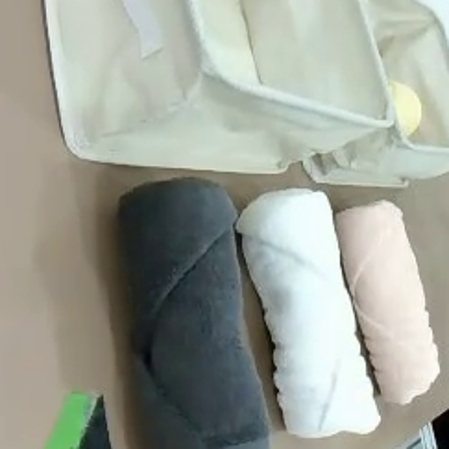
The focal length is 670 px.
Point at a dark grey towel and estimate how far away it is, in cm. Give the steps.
Position in the image: (202, 401)
Endpoints: (134, 349), (242, 333)
Size in the image = sqrt((242 - 134)**2 + (349 - 333)**2) = 109 px
Real size ~ 7.2 cm
Depth = focal length * real size / size in the image = 670 * 7.2 / 109 = 44.3 cm
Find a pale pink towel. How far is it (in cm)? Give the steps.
Position in the image: (379, 259)
Endpoints: (362, 207), (417, 395)
Size in the image = sqrt((417 - 362)**2 + (395 - 207)**2) = 196 px
Real size ~ 21.0 cm
Depth = focal length * real size / size in the image = 670 * 21.0 / 196 = 71.8 cm
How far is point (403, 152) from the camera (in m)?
0.717
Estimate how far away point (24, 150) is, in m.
0.417
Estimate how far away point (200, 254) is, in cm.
43.7
